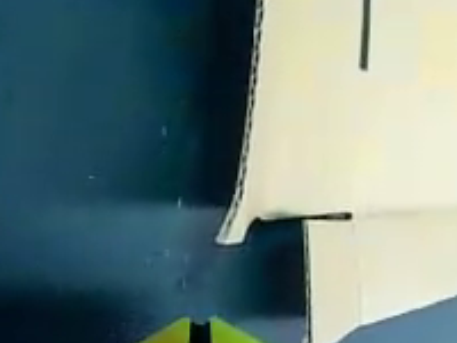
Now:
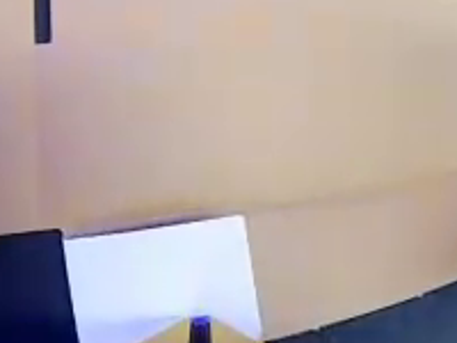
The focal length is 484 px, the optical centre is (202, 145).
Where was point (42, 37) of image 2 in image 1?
[363, 65]
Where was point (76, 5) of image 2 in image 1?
[381, 45]
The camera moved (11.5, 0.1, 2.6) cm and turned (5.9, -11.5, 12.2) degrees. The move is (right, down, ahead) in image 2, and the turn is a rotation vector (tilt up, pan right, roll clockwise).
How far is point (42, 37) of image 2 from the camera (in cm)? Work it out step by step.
Match in image 1: (363, 65)
Lens distortion: too large to triangulate
Estimated depth ≈ 11.2 cm
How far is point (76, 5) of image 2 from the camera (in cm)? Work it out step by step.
Match in image 1: (381, 45)
Lens distortion: too large to triangulate
Estimated depth ≈ 11.6 cm
